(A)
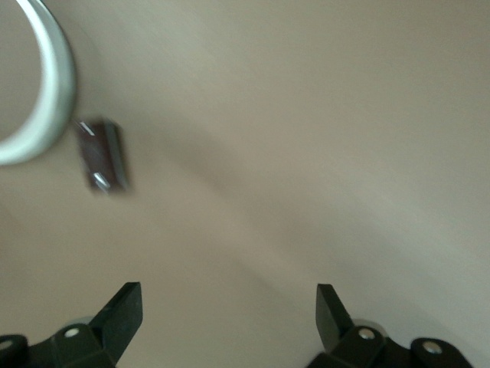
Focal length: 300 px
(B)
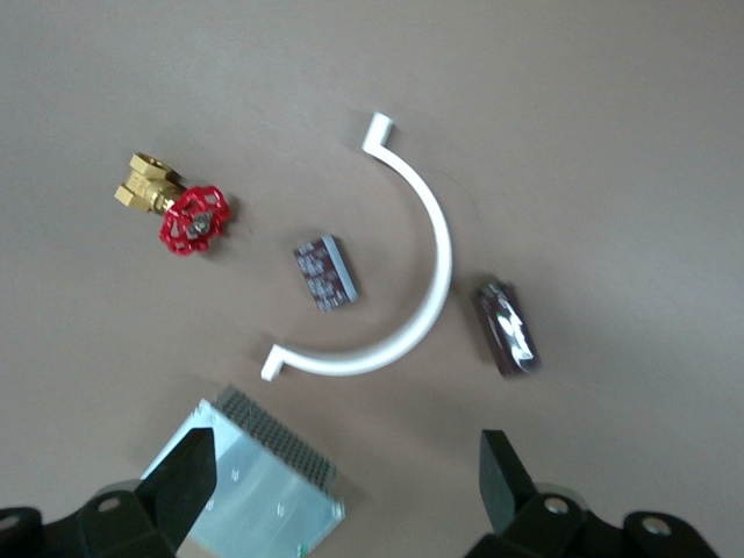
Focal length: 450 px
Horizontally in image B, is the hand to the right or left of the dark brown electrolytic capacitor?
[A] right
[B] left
B
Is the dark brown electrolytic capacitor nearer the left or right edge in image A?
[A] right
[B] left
B
